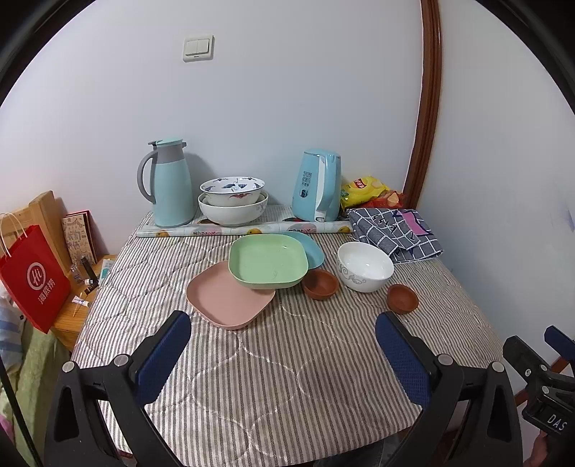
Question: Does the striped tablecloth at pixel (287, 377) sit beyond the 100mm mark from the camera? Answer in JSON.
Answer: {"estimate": true}

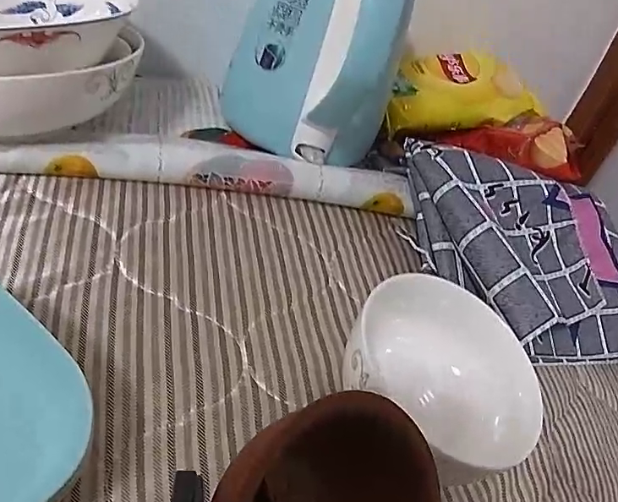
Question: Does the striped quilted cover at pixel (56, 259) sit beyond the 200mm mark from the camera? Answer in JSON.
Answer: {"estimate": true}

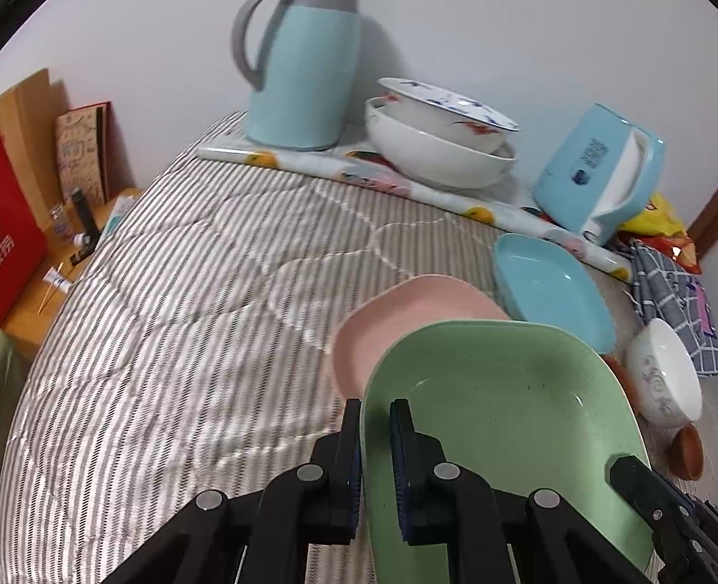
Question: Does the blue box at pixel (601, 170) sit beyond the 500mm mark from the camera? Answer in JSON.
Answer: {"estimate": false}

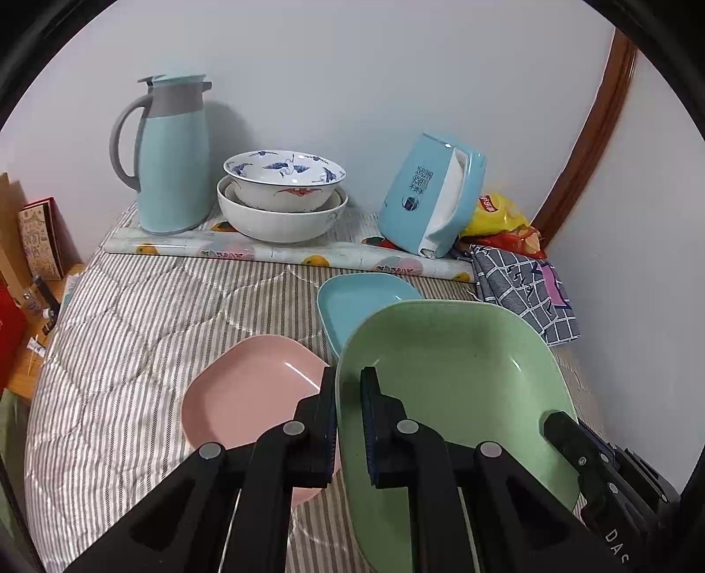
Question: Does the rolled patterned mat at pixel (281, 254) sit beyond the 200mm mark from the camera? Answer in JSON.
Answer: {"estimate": true}

